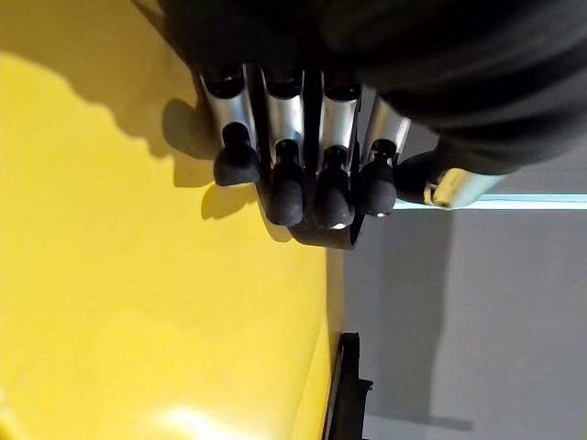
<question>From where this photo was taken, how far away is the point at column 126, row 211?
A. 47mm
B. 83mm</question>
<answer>B</answer>
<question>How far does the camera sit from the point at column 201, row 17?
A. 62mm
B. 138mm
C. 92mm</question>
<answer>A</answer>
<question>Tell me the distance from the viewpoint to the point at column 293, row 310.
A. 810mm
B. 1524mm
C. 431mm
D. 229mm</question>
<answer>D</answer>
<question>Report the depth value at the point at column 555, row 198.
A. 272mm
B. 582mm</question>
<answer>B</answer>
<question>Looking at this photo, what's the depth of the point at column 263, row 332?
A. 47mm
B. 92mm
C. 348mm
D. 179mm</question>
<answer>D</answer>
